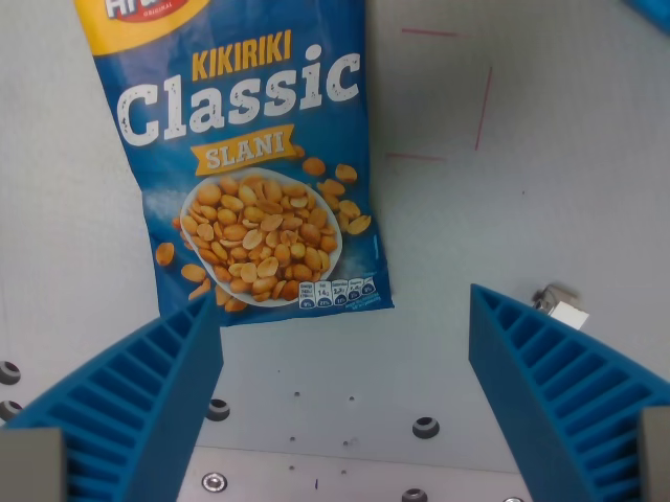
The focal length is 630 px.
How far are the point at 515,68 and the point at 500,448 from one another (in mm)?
268

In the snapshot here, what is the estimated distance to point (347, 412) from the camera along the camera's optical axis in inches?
17.61

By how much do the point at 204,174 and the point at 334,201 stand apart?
72 mm

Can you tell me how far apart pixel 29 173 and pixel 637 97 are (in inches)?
13.55

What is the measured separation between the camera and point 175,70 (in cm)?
31.9

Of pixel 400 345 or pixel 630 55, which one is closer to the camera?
pixel 630 55

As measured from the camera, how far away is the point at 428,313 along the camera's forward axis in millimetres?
410

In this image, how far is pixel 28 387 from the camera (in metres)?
0.434

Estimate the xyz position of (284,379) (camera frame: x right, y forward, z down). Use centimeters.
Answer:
(-3.7, 43.4, 8.3)

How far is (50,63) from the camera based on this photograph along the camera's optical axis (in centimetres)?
34.1

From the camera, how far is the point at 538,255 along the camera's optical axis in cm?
39.2

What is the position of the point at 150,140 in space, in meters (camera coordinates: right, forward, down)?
(-0.100, 0.339, -0.063)

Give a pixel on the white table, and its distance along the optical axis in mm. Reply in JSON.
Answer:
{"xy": [543, 188], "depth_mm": 372}

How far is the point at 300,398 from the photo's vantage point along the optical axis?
442 mm

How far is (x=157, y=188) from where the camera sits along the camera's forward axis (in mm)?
355

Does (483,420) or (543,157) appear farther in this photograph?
(483,420)

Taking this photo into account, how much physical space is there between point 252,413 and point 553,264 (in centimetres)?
22.7
